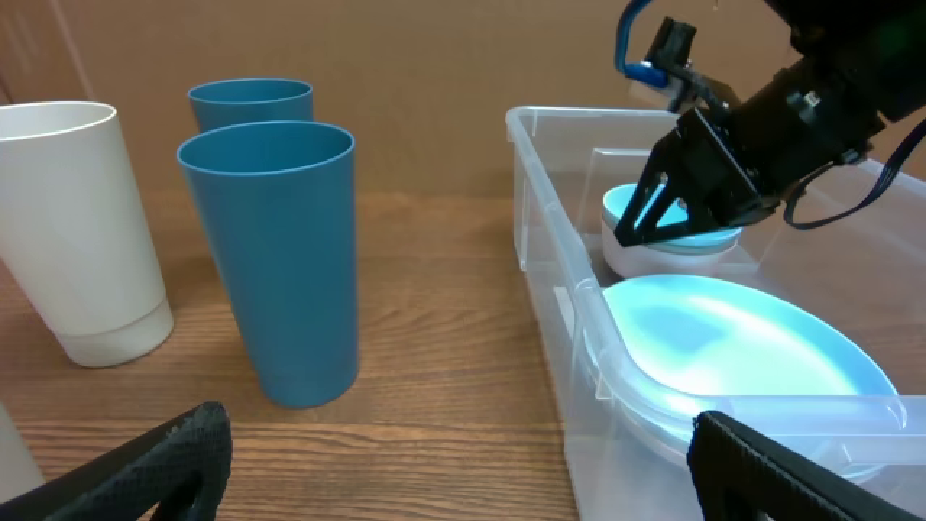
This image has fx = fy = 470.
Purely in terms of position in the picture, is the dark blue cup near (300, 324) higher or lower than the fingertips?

Higher.

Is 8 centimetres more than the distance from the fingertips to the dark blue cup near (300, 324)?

No.

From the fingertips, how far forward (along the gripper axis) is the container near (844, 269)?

24.8 centimetres.

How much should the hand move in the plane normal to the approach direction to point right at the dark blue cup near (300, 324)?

Left: 9.3 centimetres, then down: 7.7 centimetres.

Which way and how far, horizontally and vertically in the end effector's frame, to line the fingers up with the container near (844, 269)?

Right: 29.1 centimetres, then down: 9.1 centimetres.

